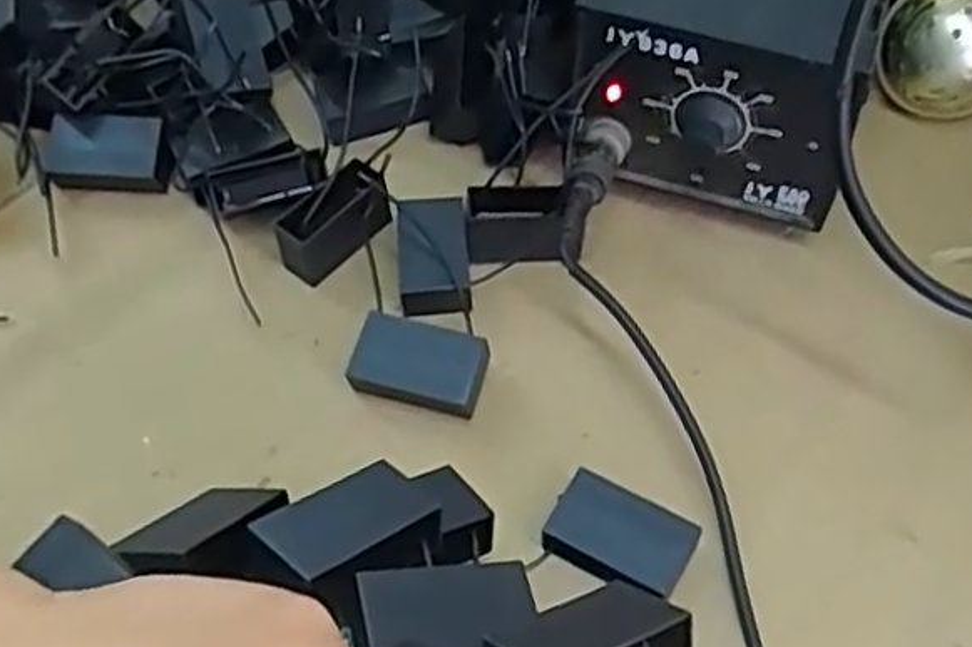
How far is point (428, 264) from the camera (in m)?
0.414
